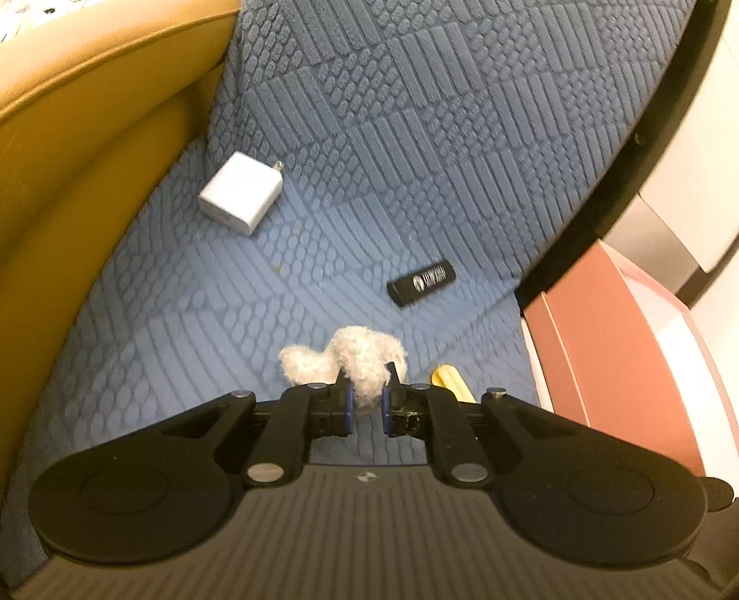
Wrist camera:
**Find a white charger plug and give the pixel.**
(240, 193)

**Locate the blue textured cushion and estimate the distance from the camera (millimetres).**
(416, 139), 284 millimetres

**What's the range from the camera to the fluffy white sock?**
145 millimetres

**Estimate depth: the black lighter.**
320 millimetres

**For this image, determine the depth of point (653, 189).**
282 millimetres

